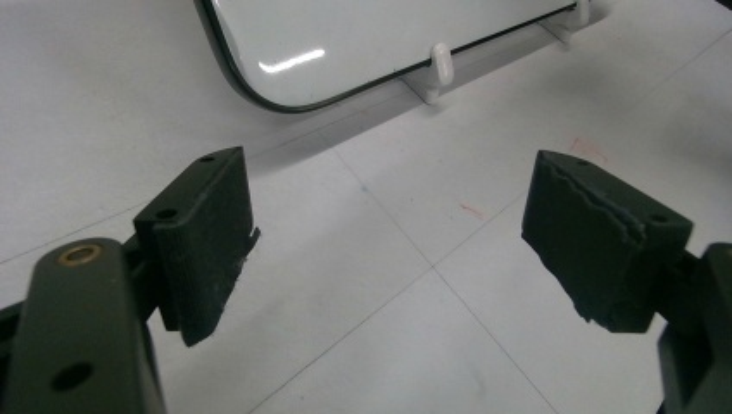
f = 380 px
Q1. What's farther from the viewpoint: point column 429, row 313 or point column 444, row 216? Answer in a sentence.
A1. In this photo, of point column 429, row 313 and point column 444, row 216, the more distant one is point column 444, row 216.

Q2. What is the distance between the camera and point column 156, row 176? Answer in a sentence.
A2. The camera is separated from point column 156, row 176 by 163mm.

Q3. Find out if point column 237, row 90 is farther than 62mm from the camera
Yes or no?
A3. Yes

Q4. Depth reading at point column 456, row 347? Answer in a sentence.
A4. Point column 456, row 347 lies at roughly 156mm from the camera.

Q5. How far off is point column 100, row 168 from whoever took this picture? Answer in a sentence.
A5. Point column 100, row 168 sits 159mm from the camera.

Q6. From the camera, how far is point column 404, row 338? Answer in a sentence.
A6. Looking through the camera, point column 404, row 338 is about 153mm away.

